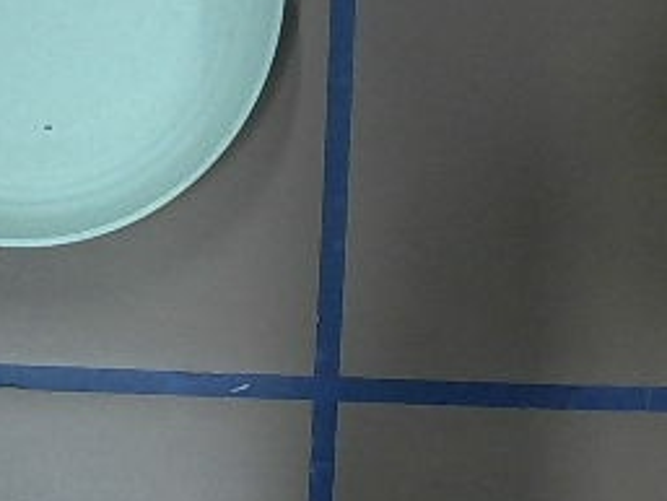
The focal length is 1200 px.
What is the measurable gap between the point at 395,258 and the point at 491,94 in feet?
0.243

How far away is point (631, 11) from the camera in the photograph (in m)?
0.494

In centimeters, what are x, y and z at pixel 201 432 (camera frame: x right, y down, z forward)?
(-5.3, 7.3, 47.6)

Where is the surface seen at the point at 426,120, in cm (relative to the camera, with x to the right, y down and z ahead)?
(3.6, -5.0, 48.7)

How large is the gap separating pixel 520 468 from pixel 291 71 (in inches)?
7.20

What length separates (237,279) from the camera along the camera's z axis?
1.572ft

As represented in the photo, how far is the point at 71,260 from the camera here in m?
0.475

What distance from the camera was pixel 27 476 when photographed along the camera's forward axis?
0.471 m

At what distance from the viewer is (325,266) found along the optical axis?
482 millimetres

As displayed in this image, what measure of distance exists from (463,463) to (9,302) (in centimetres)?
19.4

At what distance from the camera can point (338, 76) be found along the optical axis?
0.485 meters

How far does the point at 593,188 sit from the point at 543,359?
0.070 m

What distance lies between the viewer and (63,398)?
473 mm

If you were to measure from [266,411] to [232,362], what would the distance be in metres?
0.024

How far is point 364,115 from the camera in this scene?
48.5 centimetres

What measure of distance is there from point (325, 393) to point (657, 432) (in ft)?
0.442

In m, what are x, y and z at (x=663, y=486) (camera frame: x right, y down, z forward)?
(0.133, 0.096, 0.488)

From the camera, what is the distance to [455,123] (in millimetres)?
487
